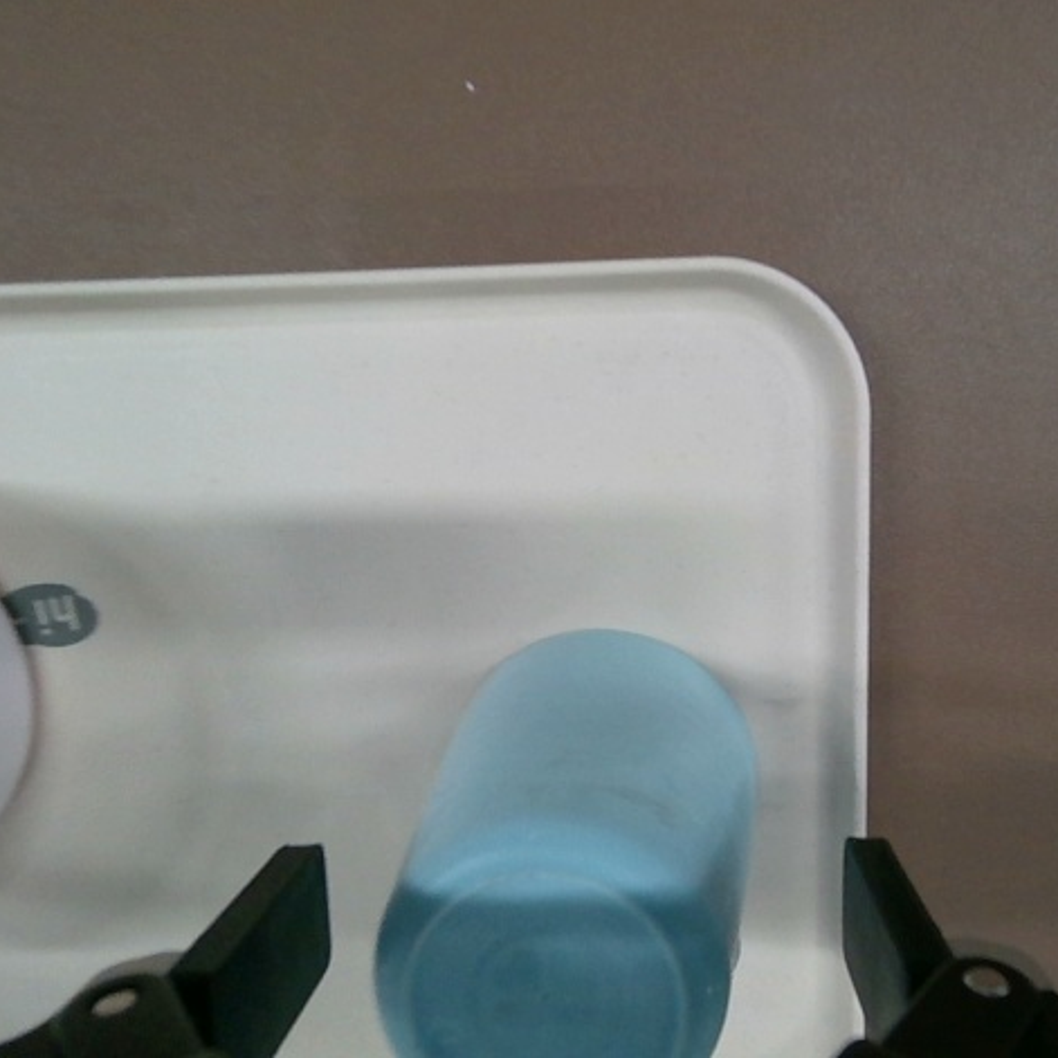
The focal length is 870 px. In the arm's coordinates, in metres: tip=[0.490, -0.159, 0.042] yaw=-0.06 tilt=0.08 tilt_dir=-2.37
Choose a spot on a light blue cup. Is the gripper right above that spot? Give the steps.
Light blue cup: pixel (560, 924)
Where the gripper would land: (590, 857)
Gap right in the picture ≈ 0.002 m
Gap up in the picture ≈ 0.015 m (measured in the arm's xy plane; from this camera angle, the point appears below the landing spot)
Picture right, in the arm's axes = (cos(yaw), sin(yaw)) = (cos(-0.06), sin(-0.06)) = (0.998, -0.060)
Picture up, in the arm's axes = (-sin(yaw), cos(yaw)) = (0.060, 0.998)
Move = gap right × picture right + gap up × picture up = 0.002 × (0.998, -0.060) + 0.015 × (0.060, 0.998) = (0.003, 0.015) m
Target = tip + move = (0.490, -0.159) + (0.003, 0.015) = (0.493, -0.144) m
Distance to move = √(0.003² + 0.015²) = 0.015 m
Lined up (within 0.02 m)? 0.015 < 0.02, so yes
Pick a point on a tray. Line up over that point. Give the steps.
Tray: pixel (320, 495)
Where the gripper would land: (590, 857)
Gap right in the picture ≈ -0.069 m
Gap up in the picture ≈ 0.064 m
Picture right, in the arm's axes = (cos(yaw), sin(yaw)) = (cos(-0.06), sin(-0.06)) = (0.998, -0.060)
Picture up, in the arm's axes = (-sin(yaw), cos(yaw)) = (0.060, 0.998)
Move = gap right × picture right + gap up × picture up = -0.069 × (0.998, -0.060) + 0.064 × (0.060, 0.998) = (-0.065, 0.068) m
Target = tip + move = (0.490, -0.159) + (-0.065, 0.068) = (0.425, -0.091) m
Distance to move = √((-0.065)² + 0.068²) = 0.094 m
Lined up before the move (within 0.02 m)? 0.094 ≥ 0.02, so no
